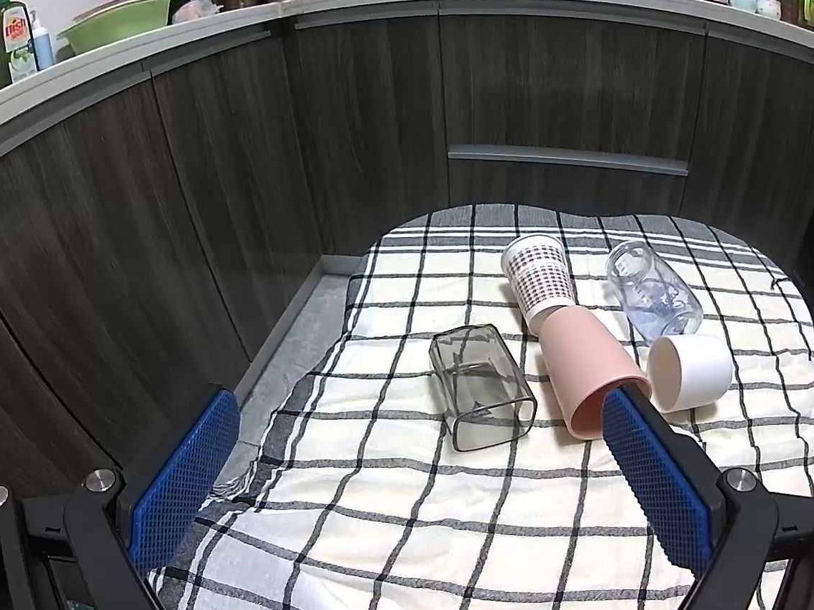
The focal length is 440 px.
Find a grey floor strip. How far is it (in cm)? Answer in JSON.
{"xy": [304, 336], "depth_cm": 114.8}
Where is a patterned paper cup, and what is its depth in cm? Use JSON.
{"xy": [538, 273], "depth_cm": 42.7}
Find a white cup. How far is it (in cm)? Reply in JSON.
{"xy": [692, 372], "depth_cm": 30.0}
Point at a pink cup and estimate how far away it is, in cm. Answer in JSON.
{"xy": [590, 376], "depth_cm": 30.4}
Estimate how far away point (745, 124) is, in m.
0.785
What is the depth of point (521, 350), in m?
0.419
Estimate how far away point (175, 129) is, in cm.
64.9
